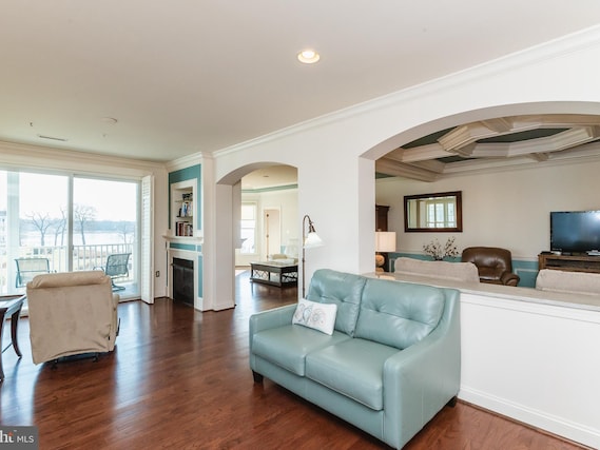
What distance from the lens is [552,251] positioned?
198 inches

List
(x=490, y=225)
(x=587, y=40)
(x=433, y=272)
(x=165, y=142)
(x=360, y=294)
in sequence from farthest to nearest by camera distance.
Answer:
(x=490, y=225) > (x=165, y=142) > (x=433, y=272) > (x=360, y=294) > (x=587, y=40)

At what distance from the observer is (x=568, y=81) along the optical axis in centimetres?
213

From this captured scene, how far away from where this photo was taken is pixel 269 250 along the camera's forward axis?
34.9 feet

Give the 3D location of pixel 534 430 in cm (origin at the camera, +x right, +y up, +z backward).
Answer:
(158, -139, -224)

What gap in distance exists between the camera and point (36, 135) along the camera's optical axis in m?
4.42

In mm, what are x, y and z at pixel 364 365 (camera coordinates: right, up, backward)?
(417, -908, -2161)

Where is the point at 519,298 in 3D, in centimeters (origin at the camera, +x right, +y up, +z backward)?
(155, -52, -235)

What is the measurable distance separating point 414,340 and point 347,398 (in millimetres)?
643

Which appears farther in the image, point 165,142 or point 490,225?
point 490,225

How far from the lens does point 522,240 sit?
553cm

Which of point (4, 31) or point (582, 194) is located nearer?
point (4, 31)

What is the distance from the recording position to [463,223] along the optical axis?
6.21 metres

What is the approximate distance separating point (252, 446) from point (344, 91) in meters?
2.78

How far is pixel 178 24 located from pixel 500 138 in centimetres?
450

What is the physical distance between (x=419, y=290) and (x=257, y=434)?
1522mm

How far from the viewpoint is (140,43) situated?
7.10ft

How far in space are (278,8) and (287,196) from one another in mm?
8221

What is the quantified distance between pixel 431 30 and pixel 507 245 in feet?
15.8

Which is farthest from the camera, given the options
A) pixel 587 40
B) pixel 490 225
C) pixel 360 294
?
pixel 490 225

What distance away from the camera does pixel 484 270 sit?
5549 millimetres

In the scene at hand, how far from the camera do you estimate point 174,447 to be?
82.4 inches

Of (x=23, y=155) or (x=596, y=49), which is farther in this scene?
(x=23, y=155)
